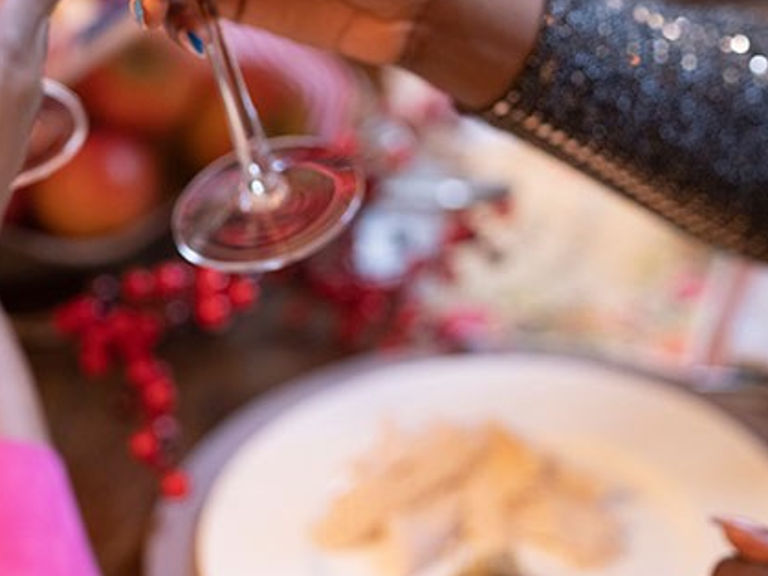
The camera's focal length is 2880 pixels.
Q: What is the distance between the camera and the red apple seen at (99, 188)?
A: About 136 cm
